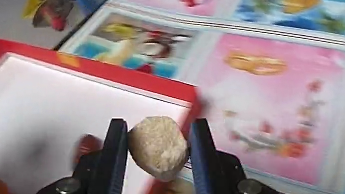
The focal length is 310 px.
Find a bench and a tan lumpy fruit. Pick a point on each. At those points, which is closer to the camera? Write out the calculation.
Bench: at (336, 83), depth ≈ 21.6 cm
Tan lumpy fruit: at (159, 154), depth ≈ 11.7 cm
Comparison: 11.7 < 21.6
Closer: tan lumpy fruit
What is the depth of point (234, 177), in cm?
8.3
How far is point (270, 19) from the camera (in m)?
0.30
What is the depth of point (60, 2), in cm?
209.0
